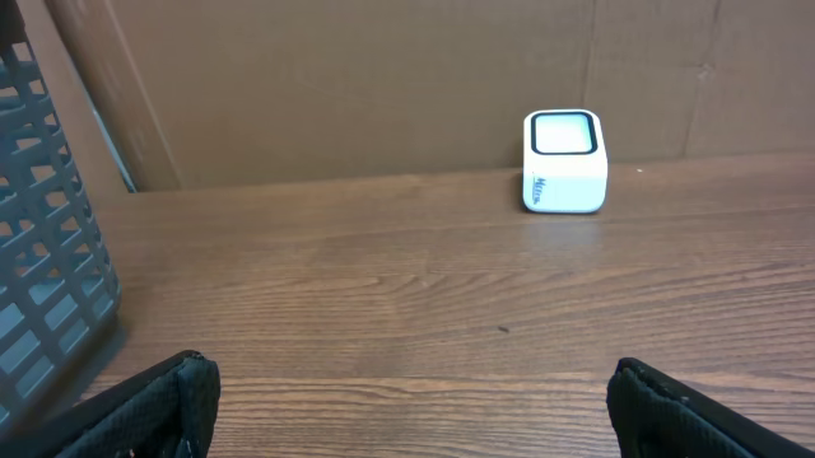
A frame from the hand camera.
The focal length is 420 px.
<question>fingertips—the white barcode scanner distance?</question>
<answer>About 17.3 inches.</answer>
